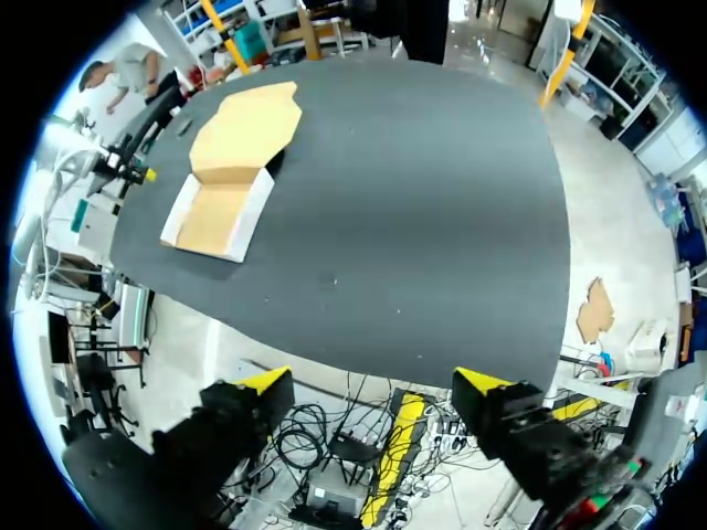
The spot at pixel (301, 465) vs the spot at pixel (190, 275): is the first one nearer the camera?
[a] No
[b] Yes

[a] No

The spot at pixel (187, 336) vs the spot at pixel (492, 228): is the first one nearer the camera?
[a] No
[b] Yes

[a] No

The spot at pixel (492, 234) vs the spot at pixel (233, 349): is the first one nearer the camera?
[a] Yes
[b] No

[a] Yes

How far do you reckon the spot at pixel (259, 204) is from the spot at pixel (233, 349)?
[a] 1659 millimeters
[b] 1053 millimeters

[b] 1053 millimeters

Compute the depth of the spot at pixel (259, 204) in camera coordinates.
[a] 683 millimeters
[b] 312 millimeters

[b] 312 millimeters

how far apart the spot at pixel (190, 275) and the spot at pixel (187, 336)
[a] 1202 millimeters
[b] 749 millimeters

[a] 1202 millimeters

